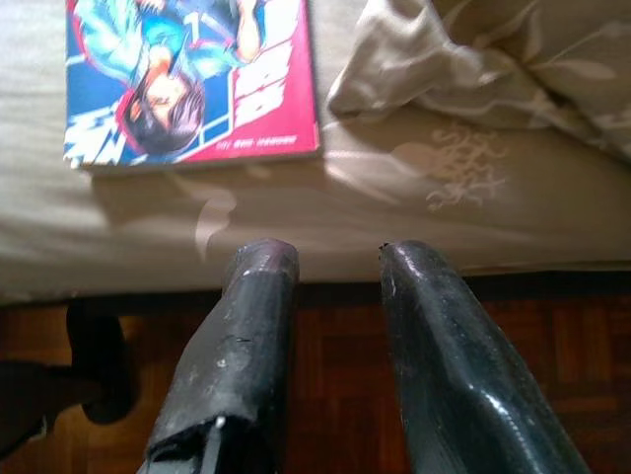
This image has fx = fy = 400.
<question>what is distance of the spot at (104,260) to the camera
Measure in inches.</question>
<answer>10.7</answer>
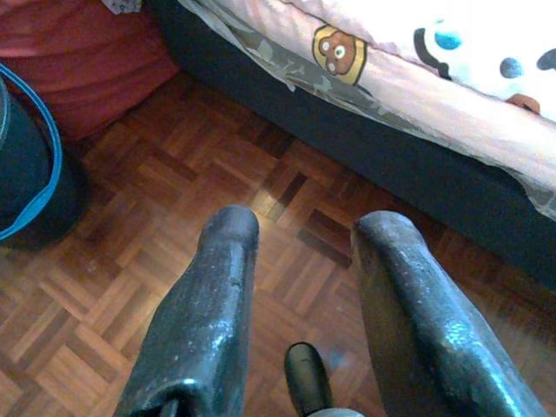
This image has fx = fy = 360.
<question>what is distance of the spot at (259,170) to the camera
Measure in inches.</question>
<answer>31.2</answer>
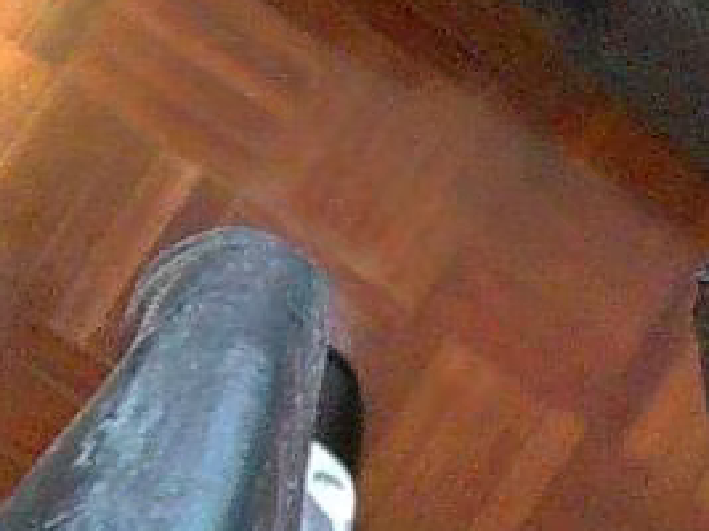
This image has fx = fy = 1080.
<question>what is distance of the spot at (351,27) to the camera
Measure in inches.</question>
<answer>26.0</answer>
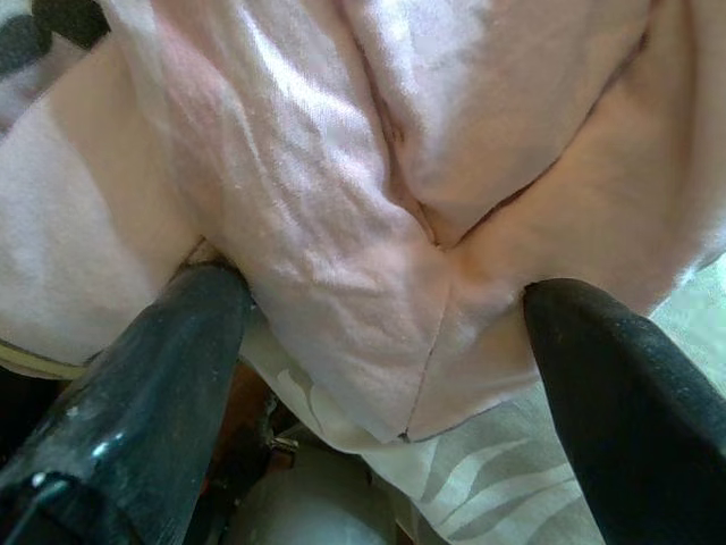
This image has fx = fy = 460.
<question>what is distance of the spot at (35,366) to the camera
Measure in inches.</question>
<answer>4.2</answer>
